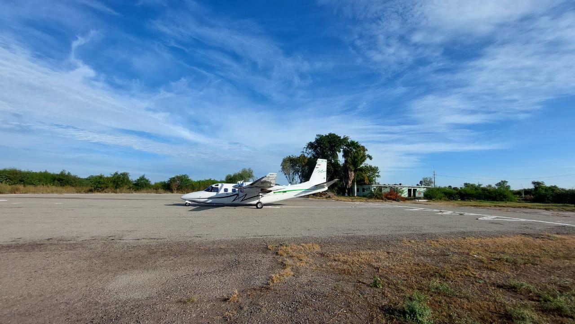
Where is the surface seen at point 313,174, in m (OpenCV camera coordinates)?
(2.33, 1.10, 23.94)

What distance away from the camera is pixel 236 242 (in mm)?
7957

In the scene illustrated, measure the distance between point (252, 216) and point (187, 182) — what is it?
129 ft

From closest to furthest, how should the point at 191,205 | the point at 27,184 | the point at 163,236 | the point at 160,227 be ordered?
1. the point at 163,236
2. the point at 160,227
3. the point at 191,205
4. the point at 27,184

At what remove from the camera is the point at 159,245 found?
7.40m

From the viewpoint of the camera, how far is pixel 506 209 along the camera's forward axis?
2217 cm

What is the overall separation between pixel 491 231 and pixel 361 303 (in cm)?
978

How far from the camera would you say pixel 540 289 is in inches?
170

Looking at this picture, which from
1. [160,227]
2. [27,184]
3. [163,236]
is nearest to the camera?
[163,236]

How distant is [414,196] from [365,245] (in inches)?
1806

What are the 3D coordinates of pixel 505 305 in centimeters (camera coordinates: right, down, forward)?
(298, 196, 369)

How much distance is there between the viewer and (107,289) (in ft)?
14.0

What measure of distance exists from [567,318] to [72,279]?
7.43 m

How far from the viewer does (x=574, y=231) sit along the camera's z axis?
441 inches

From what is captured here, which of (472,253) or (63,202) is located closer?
(472,253)

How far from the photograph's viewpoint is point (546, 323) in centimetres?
321

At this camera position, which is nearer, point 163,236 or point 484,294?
point 484,294

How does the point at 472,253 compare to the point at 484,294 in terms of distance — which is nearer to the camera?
the point at 484,294

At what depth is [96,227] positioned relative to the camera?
10195 mm

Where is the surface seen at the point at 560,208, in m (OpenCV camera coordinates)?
(25.90, 4.41, 25.55)

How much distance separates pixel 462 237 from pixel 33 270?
11.5 metres

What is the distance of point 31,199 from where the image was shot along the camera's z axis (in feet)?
79.6

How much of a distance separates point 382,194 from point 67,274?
3781cm
